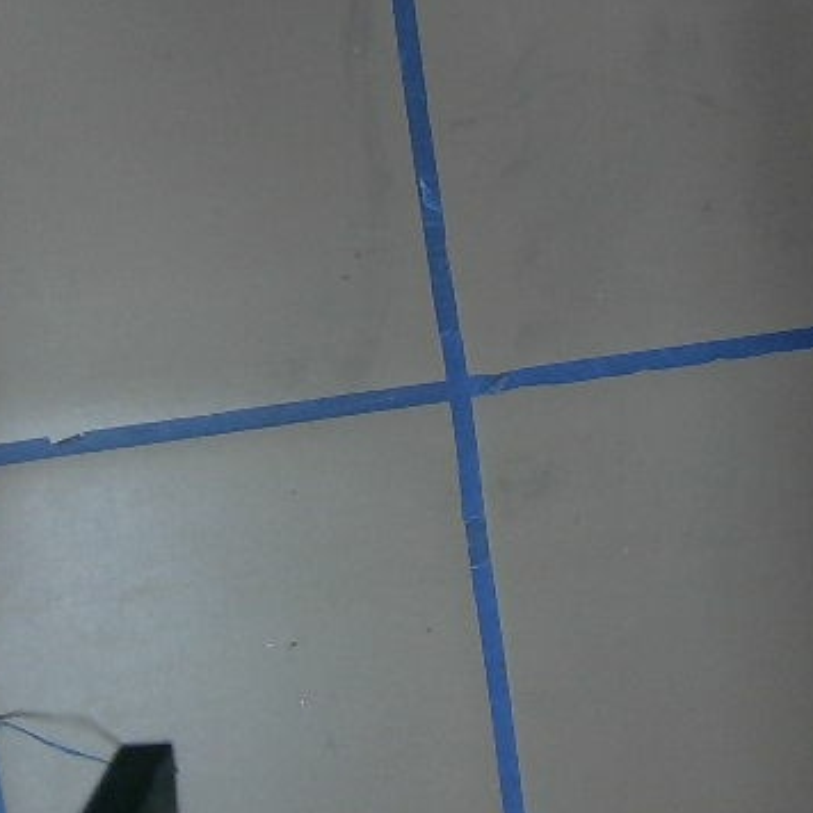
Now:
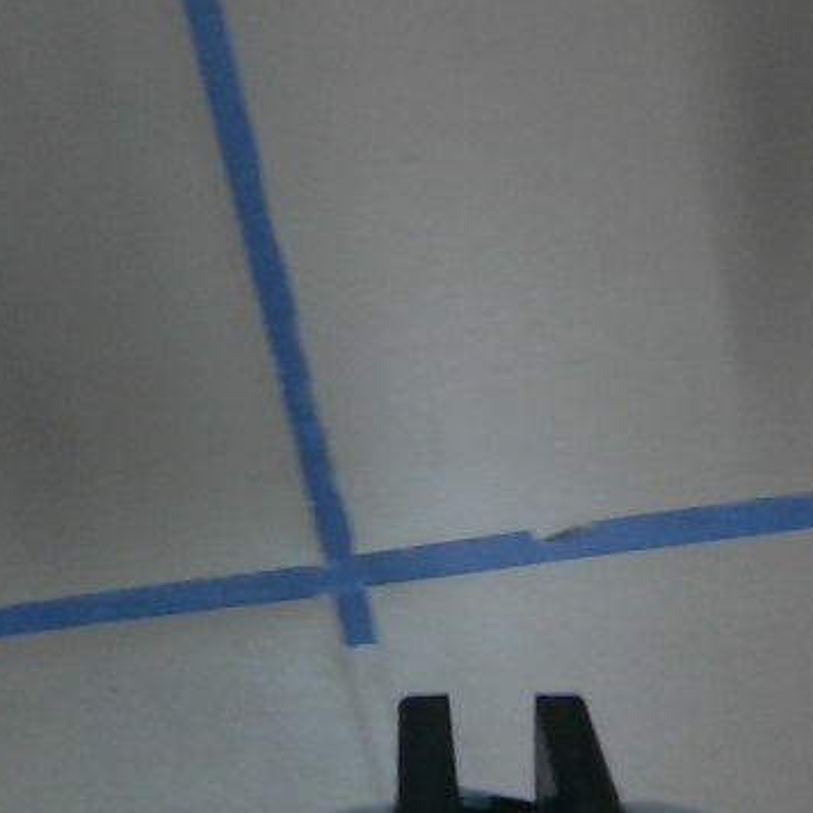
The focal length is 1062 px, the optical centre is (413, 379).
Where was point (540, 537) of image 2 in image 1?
[53, 442]
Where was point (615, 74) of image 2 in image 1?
[98, 181]
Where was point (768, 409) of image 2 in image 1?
[180, 368]
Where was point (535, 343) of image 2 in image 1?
[52, 326]
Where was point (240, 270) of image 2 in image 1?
out of view
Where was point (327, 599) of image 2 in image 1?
out of view
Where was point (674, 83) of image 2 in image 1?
[129, 189]
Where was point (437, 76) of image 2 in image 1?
[1, 174]
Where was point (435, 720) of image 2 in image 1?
on the gripper
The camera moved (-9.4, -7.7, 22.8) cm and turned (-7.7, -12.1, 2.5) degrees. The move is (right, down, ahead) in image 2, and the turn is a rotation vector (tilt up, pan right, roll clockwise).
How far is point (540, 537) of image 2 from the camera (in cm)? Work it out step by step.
Same point in image 1: (53, 442)
Lens distortion: small
Without the rotation = (53, 442) rotated by (7.7, 12.1, -2.5) degrees = (290, 309)
Shift in x = 290 − 540 = -250 px
Pixels from centre = 290 − 413 = -123 px
Depth = (focal length × move right − pixels from centre × move ahead) / shift = (1062 × (-9.4) − (-123) × 22.8) / (-250) = (-9982.8 − (-2804.4)) / (-250) = -7178.4 / (-250) = 28.7 cm
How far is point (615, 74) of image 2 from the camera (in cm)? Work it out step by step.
Same point in image 1: (98, 181)
Lens distortion: small
Without the rotation = (98, 181) rotated by (7.7, 12.1, -2.5) degrees = (313, 49)
Shift in x = 313 − 615 = -302 px
Pixels from centre = 313 − 413 = -100 px
Depth = (focal length × move right − pixels from centre × move ahead) / shift = (1062 × (-9.4) − (-100) × 22.8) / (-302) = (-9982.8 − (-2280)) / (-302) = -7702.8 / (-302) = 25.5 cm
